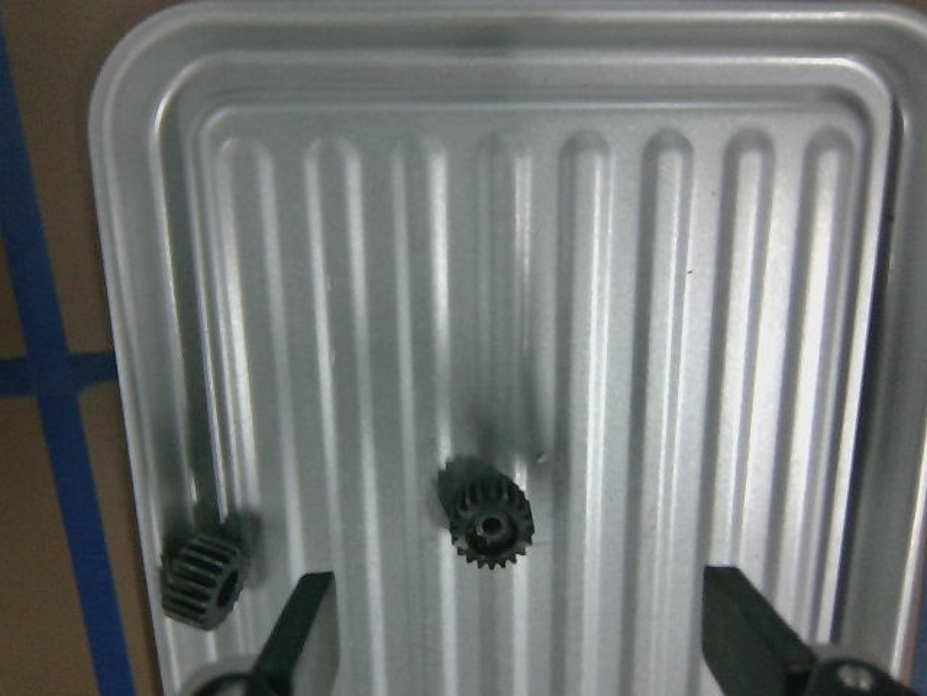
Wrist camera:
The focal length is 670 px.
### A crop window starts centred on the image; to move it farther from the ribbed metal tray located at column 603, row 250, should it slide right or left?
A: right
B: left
B: left

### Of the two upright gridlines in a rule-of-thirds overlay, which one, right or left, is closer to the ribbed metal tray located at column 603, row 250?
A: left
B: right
B: right

